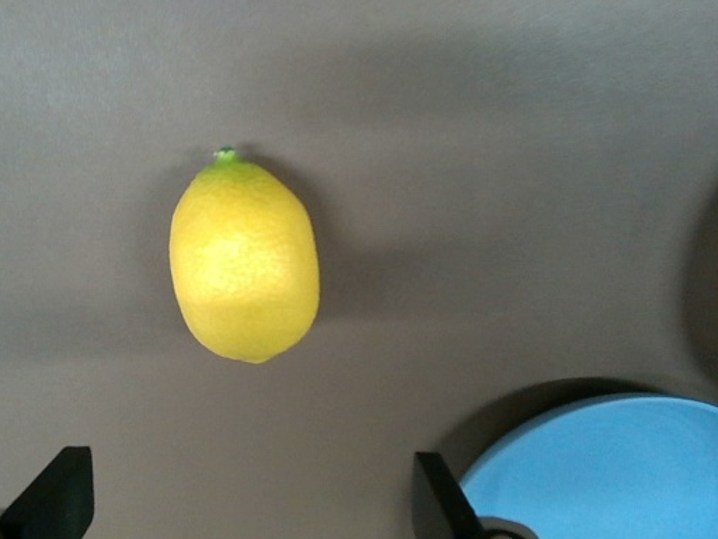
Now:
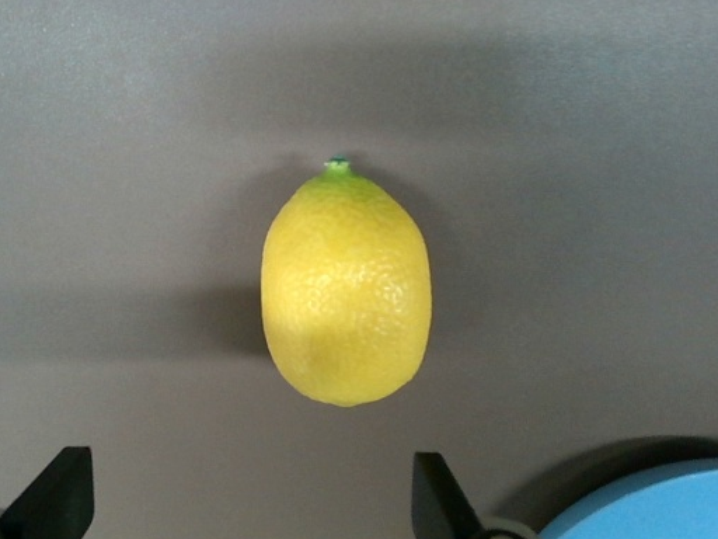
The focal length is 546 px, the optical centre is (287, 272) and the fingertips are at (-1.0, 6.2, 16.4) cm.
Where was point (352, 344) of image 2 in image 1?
[239, 303]
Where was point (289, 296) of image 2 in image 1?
[185, 266]
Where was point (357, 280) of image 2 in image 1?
[236, 247]
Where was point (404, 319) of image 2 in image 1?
[282, 278]
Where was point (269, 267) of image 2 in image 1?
[171, 244]
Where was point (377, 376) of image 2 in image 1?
[267, 330]
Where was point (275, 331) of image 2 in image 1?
[181, 299]
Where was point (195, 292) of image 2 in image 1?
[129, 276]
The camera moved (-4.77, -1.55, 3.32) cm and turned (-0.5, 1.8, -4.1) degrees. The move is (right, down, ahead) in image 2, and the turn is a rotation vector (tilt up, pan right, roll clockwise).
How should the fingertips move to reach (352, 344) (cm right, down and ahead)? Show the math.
Match in image 1: (239, 303)
Lens distortion: small
Corrected for the turn = (239, 303) rotated by (0.5, -1.8, 4.1) degrees = (220, 294)
Shift in x = 220 - 352 = -132 px
Pixels from centre = 220 - 287 = -67 px
Depth = (focal length * move right - pixels from centre * move ahead) / shift = (546 * (-4.77) - (-67) * 3.32) / (-132) = (-2604.42 - (-222.44)) / (-132) = -2381.98 / (-132) = 18.0 cm
Right of the camera = (x - centre x) * depth / focal length = (352 - 287) * 18.0 / 546 = 2.1 cm
Down from the camera = (y - centre y) * depth / focal length = (344 - 272) * 18.0 / 546 = 2.4 cm
From the fingertips = (right, down, depth) - fingertips = (2.1, 2.4, 18.0) - (-1.0, 6.2, 16.4) = (3.1, -3.8, 1.6) cm
Between the fingers? no
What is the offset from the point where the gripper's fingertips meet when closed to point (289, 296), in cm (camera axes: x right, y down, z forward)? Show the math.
Match in image 1: (185, 266)
Lens distortion: small
Corrected for the turn = (185, 266) rotated by (0.5, -1.8, 4.1) degrees = (168, 253)
Shift in x = 168 - 289 = -121 px
Pixels from centre = 168 - 287 = -119 px
Depth = (focal length * move right - pixels from centre * move ahead) / shift = (546 * (-4.77) - (-119) * 3.32) / (-121) = (-2604.42 - (-395.08)) / (-121) = -2209.34 / (-121) = 18.3 cm
Right of the camera = (x - centre x) * depth / focal length = (289 - 287) * 18.3 / 546 = 0.1 cm
Down from the camera = (y - centre y) * depth / focal length = (296 - 272) * 18.3 / 546 = 0.8 cm
From the fingertips = (right, down, depth) - fingertips = (0.1, 0.8, 18.3) - (-1.0, 6.2, 16.4) = (1.1, -5.4, 1.9) cm
Between the fingers? no
